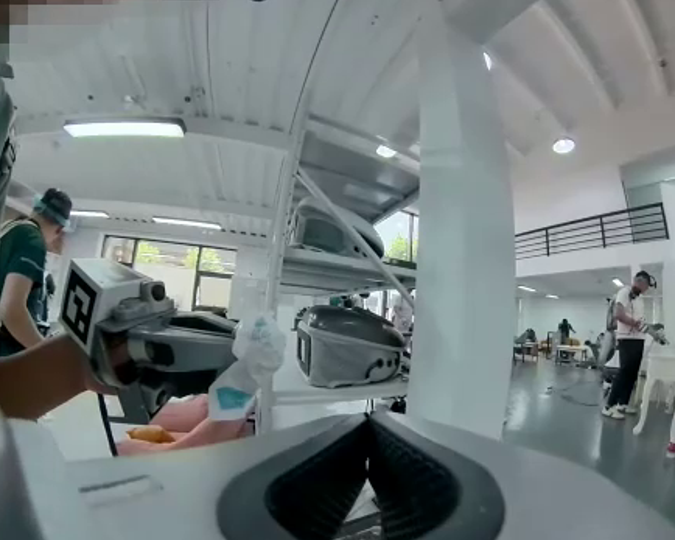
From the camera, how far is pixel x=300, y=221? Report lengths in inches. Approximately 33.9 inches
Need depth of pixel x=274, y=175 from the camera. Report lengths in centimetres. Approximately 312.5 centimetres
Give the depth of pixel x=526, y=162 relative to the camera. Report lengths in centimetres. Approximately 475.5 centimetres
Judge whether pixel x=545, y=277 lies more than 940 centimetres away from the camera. No
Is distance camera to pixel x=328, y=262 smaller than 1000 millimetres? Yes
